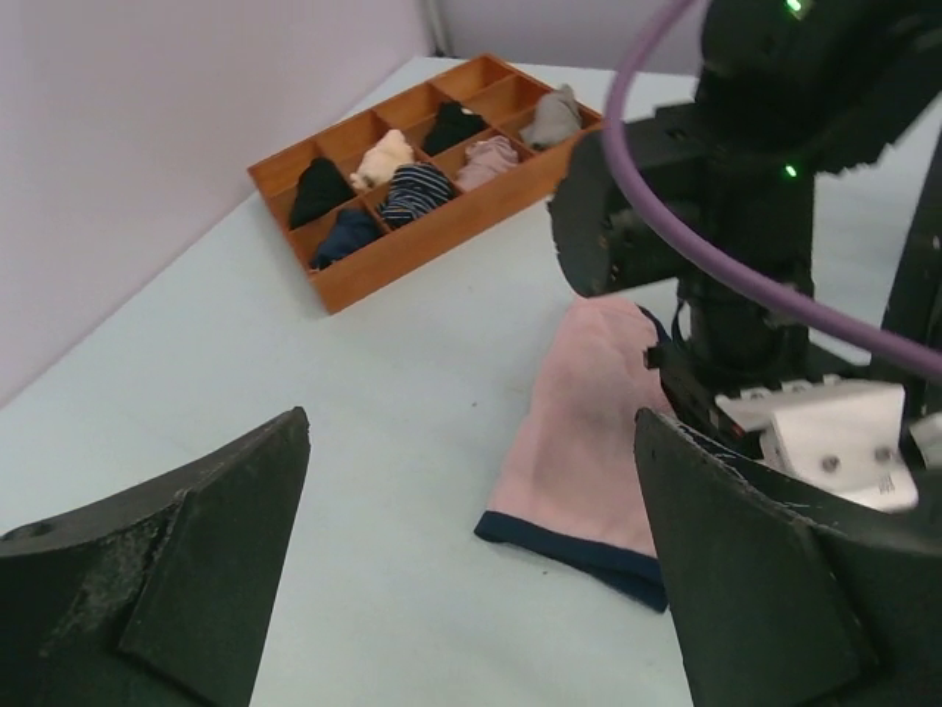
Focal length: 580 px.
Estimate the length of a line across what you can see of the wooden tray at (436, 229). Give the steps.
Physical span ≈ 30.2 cm
Edge pixels: (288, 242), (533, 111)
Span in pixels = √((533 - 288)² + (242 - 111)²) = 278 px
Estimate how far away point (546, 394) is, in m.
0.450
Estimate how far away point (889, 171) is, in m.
0.526
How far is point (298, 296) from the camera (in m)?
0.589
